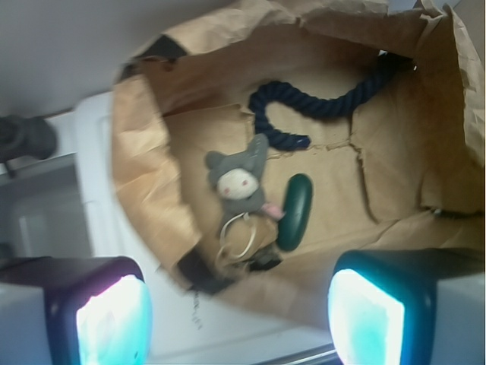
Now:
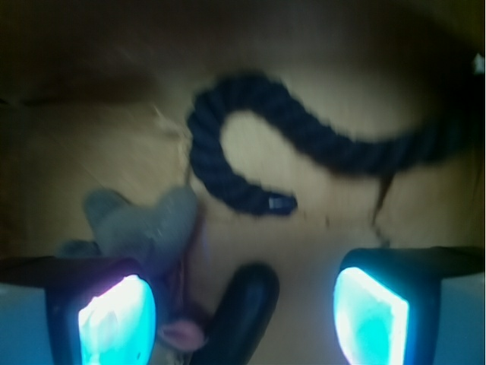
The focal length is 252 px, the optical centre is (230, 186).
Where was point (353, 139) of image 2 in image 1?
[328, 99]
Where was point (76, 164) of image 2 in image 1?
[191, 144]
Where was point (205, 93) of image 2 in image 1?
[254, 94]
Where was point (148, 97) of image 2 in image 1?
[224, 102]
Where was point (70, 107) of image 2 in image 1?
[184, 114]
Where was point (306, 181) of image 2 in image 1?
[311, 129]
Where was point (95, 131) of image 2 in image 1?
[199, 124]
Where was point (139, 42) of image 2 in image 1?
[219, 75]
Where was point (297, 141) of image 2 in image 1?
[302, 109]
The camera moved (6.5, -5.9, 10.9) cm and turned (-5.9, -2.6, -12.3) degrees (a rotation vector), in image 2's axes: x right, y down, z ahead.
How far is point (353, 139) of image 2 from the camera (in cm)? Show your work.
Same point in image 1: (328, 99)
Lens distortion: small
Corrected for the turn = (328, 99) rotated by (5.9, 2.6, 12.3) degrees = (366, 93)
Parallax in y = 93 - 139 = -46 px
Pixels from centre = 93 - 186 = -93 px
Depth = (focal length * move down - pixels from centre * move ahead) / parallax = (252 * (-5.9) - (-93) * 10.9) / (-46) = (-1486.8 - (-1013.7)) / (-46) = -473.1 / (-46) = 10.3 cm
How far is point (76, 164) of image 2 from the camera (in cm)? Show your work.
Same point in image 1: (191, 144)
Lens distortion: too large to triangulate
Depth by eye ~ 12.6 cm
